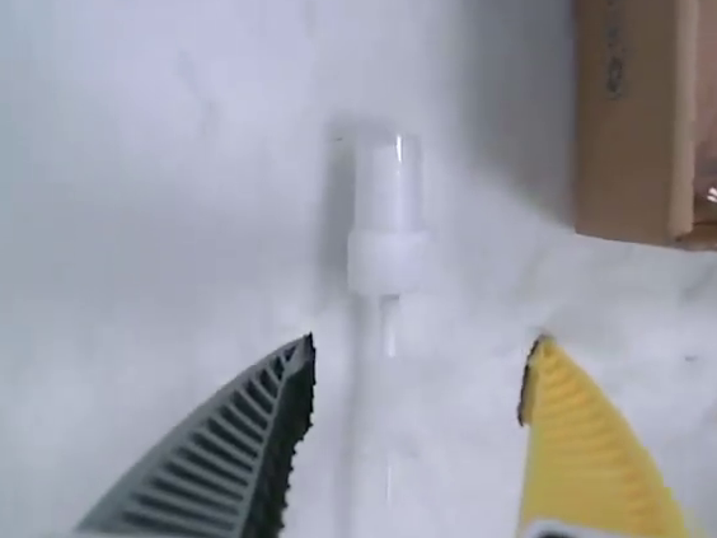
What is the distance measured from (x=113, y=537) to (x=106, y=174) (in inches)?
4.13

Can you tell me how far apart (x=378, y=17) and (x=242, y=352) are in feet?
0.322

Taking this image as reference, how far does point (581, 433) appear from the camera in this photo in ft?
0.334

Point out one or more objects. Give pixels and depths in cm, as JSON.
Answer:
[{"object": "box", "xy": [626, 99], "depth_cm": 13.3}]

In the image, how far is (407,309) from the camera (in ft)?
0.524

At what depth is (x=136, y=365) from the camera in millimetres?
162

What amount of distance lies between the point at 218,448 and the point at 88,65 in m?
0.111

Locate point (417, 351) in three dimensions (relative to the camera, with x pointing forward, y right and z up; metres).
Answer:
(0.161, 0.016, -0.023)

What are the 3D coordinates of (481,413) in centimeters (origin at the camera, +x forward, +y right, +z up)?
(16.4, 3.4, -4.1)

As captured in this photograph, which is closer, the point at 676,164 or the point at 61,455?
the point at 676,164

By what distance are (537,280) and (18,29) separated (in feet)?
0.504

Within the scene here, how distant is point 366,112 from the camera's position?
15.4cm

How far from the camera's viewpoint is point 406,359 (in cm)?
16.2

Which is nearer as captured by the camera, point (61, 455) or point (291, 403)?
point (291, 403)

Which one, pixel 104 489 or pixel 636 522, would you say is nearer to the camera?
pixel 636 522

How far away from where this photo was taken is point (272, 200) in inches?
6.16

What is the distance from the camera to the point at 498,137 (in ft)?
0.510

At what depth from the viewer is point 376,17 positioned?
0.495ft
